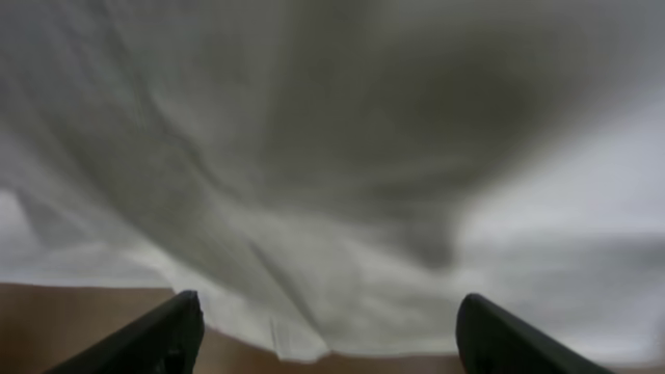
<question>Please compute the straight-line distance between pixel 521,138 and pixel 526,273. (in centimeters)</question>
<answer>5.6</answer>
<question>Quick one: depth of pixel 425,252, in centimeters?</question>
<answer>12.4</answer>
<question>Along the viewing direction, how far away is pixel 183,149, in centimeters?</question>
<answer>11.3</answer>
<question>Which one is deeper in the image, pixel 103,347 or pixel 543,281?</question>
<answer>pixel 543,281</answer>
<question>Please identify which of pixel 521,138 and pixel 526,273 is nearest the camera.</question>
<answer>pixel 521,138</answer>
